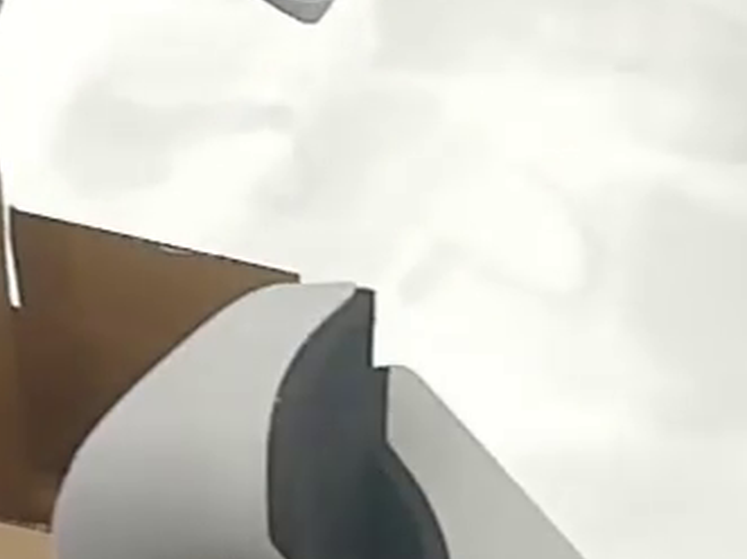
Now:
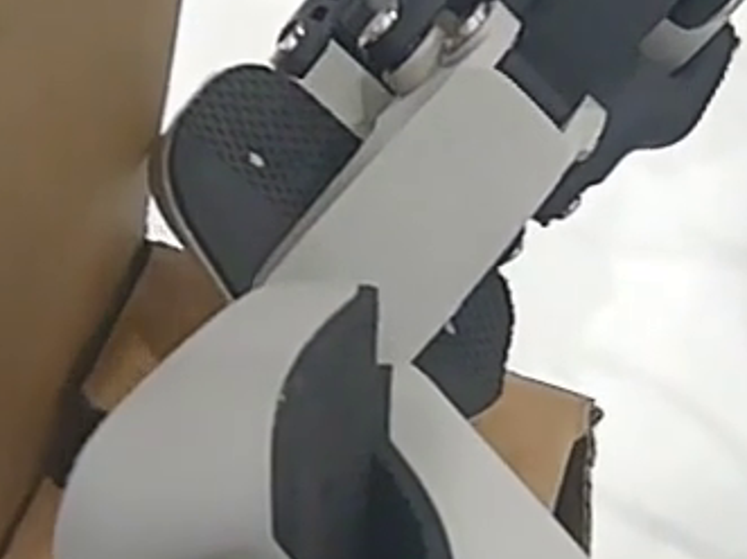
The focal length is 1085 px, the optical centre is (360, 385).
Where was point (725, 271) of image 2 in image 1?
[618, 272]
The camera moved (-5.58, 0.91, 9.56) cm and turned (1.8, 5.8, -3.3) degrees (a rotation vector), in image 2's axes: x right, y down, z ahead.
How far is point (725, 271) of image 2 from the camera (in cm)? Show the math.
Same point in image 1: (618, 272)
Lens distortion: small
With the camera's turn undone = (618, 272) rotated by (-1.8, -5.8, 3.3) degrees = (509, 320)
Parallax in x = 509 − 725 = -216 px
Pixels from centre = 509 − 360 = 149 px
Depth = (focal length × move right − pixels from centre × move ahead) / parallax = (1085 × (-5.58) − 149 × 9.56) / (-216) = (-6054.3 − 1424.44) / (-216) = -7478.74 / (-216) = 34.6 cm
